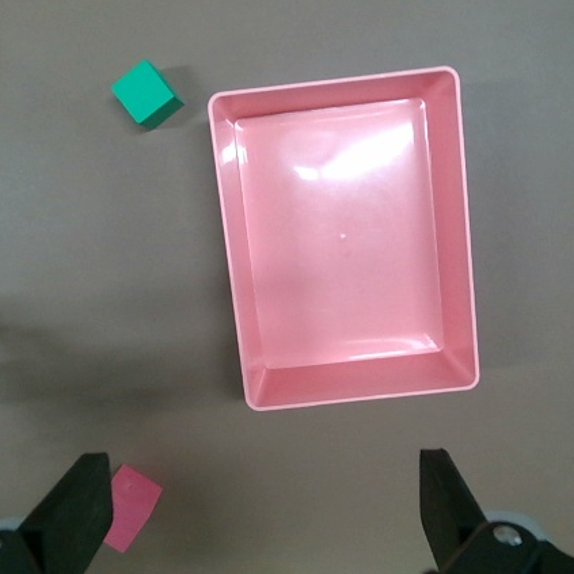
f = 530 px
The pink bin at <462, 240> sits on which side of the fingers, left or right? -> Right
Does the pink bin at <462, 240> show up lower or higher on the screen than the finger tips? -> Higher
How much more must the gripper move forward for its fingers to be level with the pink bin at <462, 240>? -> 369 mm
